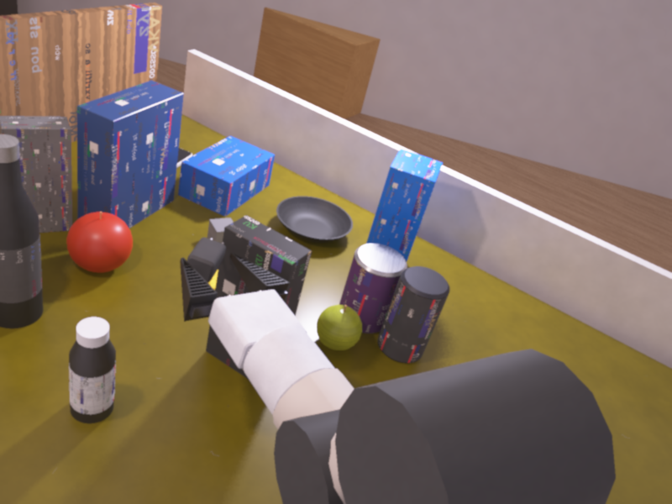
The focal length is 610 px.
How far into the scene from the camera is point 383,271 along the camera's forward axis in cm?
80.3

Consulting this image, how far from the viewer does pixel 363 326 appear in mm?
851

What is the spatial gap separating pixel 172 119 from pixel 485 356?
0.582 m

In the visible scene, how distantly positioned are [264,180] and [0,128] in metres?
0.446

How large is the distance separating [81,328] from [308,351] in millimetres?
238

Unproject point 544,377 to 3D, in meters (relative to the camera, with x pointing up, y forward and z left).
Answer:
(-0.060, 0.293, -0.100)

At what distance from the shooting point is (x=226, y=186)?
99.5 cm

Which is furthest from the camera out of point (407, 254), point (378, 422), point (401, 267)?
point (407, 254)

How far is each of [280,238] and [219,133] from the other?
0.712 metres

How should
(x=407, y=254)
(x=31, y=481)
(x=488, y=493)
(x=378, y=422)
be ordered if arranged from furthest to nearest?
(x=407, y=254), (x=31, y=481), (x=378, y=422), (x=488, y=493)

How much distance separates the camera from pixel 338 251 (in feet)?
3.342

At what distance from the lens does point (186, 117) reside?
130.6cm

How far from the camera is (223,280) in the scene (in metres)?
0.696

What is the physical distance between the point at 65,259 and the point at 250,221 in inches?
12.88

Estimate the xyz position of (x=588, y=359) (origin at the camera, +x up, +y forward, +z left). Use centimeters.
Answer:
(-16.4, 93.5, -38.6)

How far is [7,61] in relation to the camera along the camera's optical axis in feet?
3.349

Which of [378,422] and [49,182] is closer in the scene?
[378,422]

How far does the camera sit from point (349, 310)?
2.653 feet

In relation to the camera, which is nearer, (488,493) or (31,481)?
(488,493)

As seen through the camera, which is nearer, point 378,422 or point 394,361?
point 378,422

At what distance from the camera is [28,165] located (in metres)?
0.813

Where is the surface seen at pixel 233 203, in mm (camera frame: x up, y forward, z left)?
(82, 1032, 174)

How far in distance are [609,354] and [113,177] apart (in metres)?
0.789
